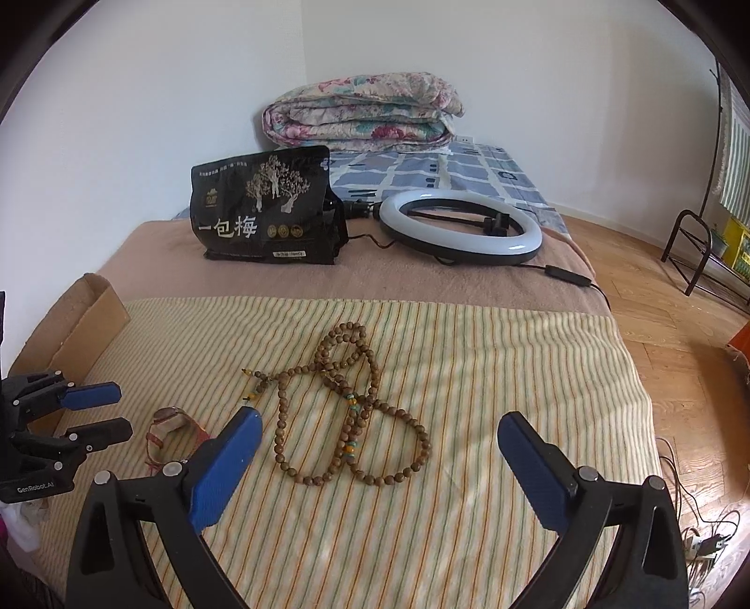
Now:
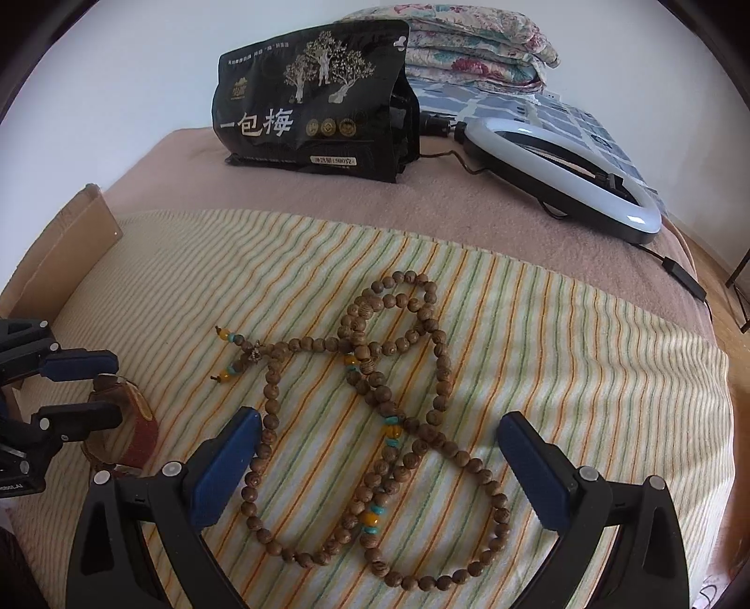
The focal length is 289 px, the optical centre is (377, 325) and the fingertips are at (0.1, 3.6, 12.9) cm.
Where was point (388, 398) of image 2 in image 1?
[347, 385]
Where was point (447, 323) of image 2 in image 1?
[374, 346]
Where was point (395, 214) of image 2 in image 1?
[336, 287]
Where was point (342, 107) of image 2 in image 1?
[291, 216]
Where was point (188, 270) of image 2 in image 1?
[206, 339]
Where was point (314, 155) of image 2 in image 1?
[276, 251]
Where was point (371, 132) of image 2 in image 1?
[313, 231]
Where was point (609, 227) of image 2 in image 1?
[490, 260]
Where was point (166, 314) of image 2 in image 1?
[198, 368]
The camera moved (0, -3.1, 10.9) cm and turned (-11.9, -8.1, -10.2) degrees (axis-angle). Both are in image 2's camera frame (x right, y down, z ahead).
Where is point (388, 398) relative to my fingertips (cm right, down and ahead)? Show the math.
Same point in image 1: (347, 385)
Lens distortion: small
Without the rotation = (347, 385) rotated by (11.9, 8.1, 10.2) degrees = (383, 322)
Disparity in y = 322 - 398 = -76 px
Pixels from centre = 322 - 325 = -3 px
Depth = (focal length * move down - pixels from centre * move ahead) / disparity = (289 * (-3.1) - (-3) * 10.9) / (-76) = (-895.9 - (-32.7)) / (-76) = -863.2 / (-76) = 11.4 cm
Right of the camera = (x - centre x) * depth / focal length = (388 - 377) * 11.4 / 289 = 0.4 cm
Down from the camera = (y - centre y) * depth / focal length = (398 - 325) * 11.4 / 289 = 2.9 cm
Offset = (right, down, depth) - fingertips = (0.4, 2.9, 11.4) - (0.1, 3.6, 12.9) = (0.3, -0.7, -1.5) cm
Would closing now pinch that exact spot? maybe
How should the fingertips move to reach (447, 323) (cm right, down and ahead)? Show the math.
Same point in image 1: (374, 346)
Lens distortion: small
Without the rotation = (374, 346) rotated by (11.9, 8.1, 10.2) degrees = (417, 289)
Disparity in y = 289 - 323 = -34 px
Pixels from centre = 289 - 325 = -36 px
Depth = (focal length * move down - pixels from centre * move ahead) / disparity = (289 * (-3.1) - (-36) * 10.9) / (-34) = (-895.9 - (-392.4)) / (-34) = -503.5 / (-34) = 14.8 cm
Right of the camera = (x - centre x) * depth / focal length = (447 - 377) * 14.8 / 289 = 3.6 cm
Down from the camera = (y - centre y) * depth / focal length = (323 - 325) * 14.8 / 289 = -0.1 cm
Offset = (right, down, depth) - fingertips = (3.6, -0.1, 14.8) - (0.1, 3.6, 12.9) = (3.5, -3.7, 1.9) cm
Would closing now pinch that exact spot? no
